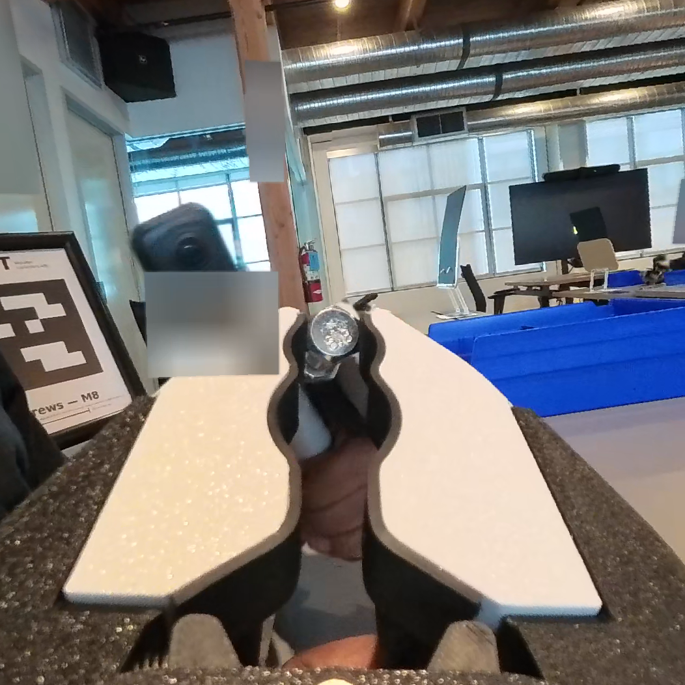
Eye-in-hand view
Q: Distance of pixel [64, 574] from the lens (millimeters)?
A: 63
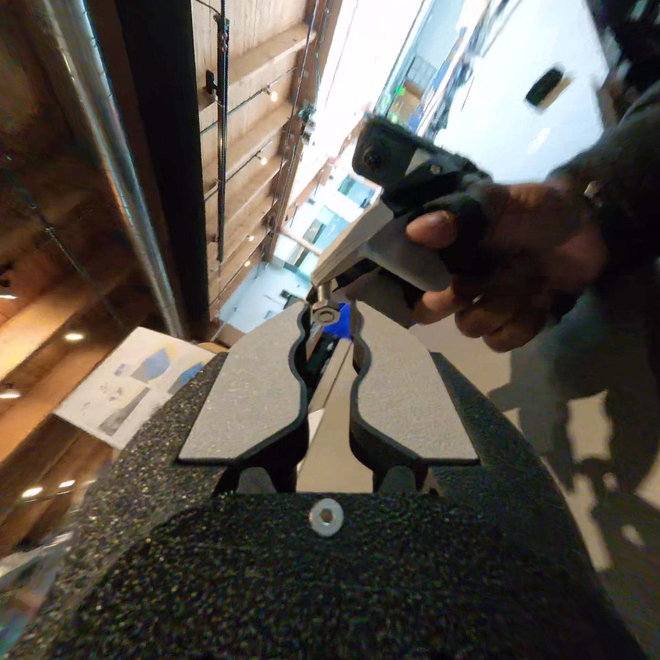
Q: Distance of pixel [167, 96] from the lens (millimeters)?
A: 2053
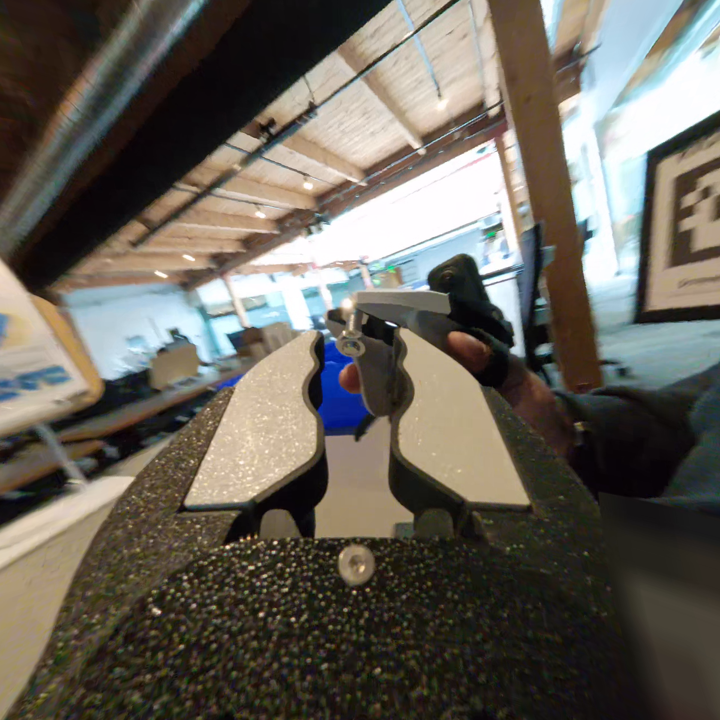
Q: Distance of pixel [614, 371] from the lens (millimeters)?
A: 2032
